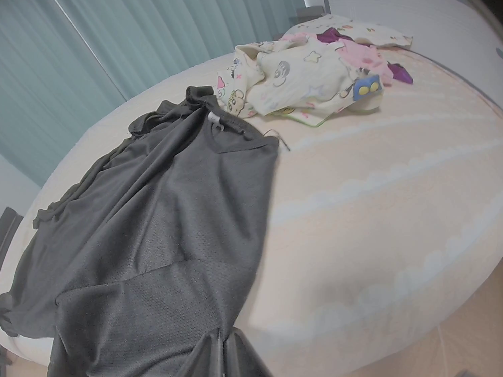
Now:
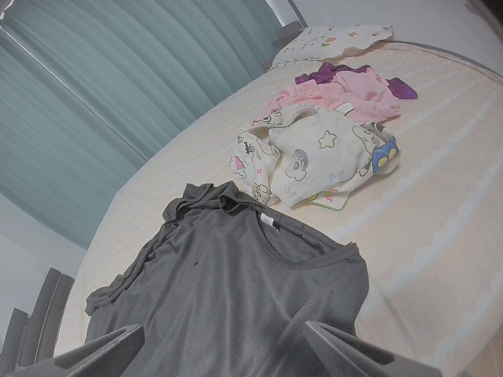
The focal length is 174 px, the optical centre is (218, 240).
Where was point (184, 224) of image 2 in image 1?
[148, 134]
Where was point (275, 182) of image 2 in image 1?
[253, 93]
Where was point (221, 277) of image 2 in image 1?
[173, 169]
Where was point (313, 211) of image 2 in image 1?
[286, 124]
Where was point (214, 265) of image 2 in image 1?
[170, 161]
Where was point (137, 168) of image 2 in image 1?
[116, 108]
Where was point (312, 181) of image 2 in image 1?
[290, 88]
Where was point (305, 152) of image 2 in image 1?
[288, 63]
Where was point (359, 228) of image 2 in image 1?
[332, 139]
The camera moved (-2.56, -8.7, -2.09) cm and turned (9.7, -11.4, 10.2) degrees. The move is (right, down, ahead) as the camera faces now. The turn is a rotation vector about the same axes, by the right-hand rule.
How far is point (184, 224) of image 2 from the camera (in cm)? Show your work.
Match in image 1: (148, 134)
Lens distortion: too large to triangulate
Estimated depth ≈ 33.4 cm
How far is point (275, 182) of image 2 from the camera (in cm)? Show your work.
Match in image 1: (253, 93)
Lens distortion: too large to triangulate
Estimated depth ≈ 21.1 cm
